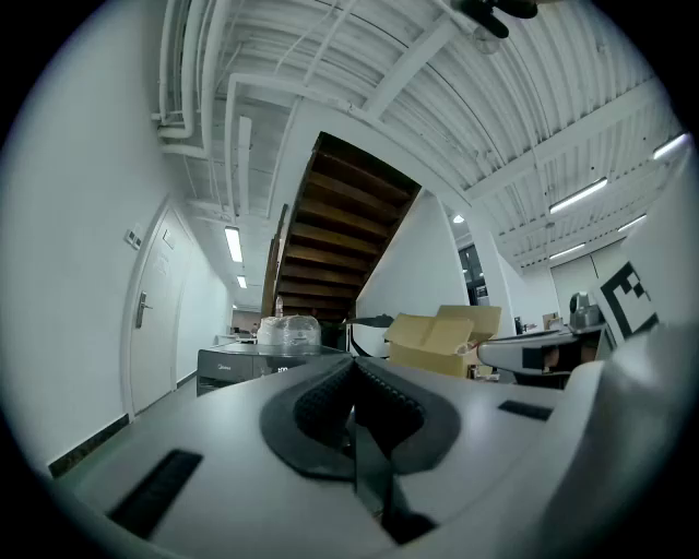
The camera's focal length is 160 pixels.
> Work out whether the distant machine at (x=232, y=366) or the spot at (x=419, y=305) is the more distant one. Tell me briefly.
Farther: the spot at (x=419, y=305)
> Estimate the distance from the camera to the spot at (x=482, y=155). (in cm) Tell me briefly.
It's 130 centimeters away.
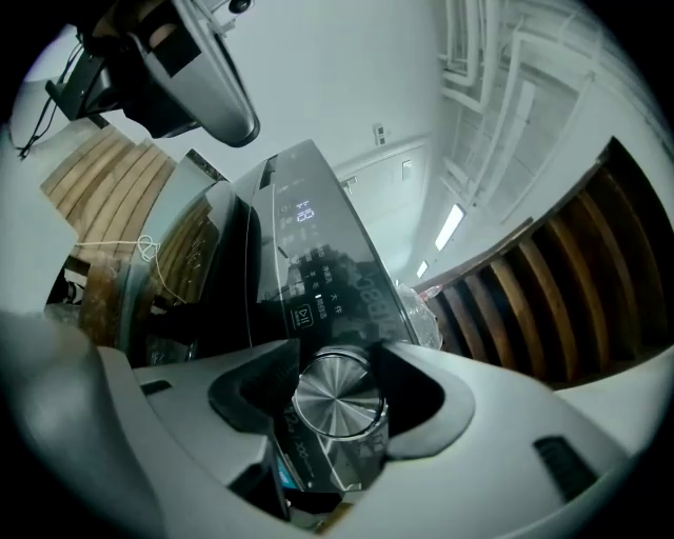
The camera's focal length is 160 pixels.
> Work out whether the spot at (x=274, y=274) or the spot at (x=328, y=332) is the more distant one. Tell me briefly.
Farther: the spot at (x=274, y=274)
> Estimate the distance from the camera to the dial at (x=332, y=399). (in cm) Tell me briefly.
It's 8 centimeters away.
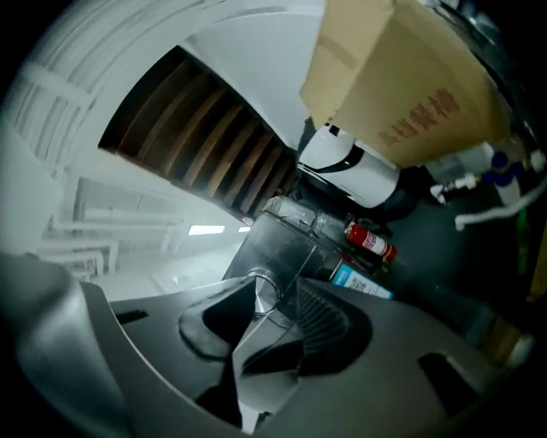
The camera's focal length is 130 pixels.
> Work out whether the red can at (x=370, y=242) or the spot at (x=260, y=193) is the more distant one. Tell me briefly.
Farther: the spot at (x=260, y=193)
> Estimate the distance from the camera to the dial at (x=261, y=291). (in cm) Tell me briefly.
It's 16 centimeters away.
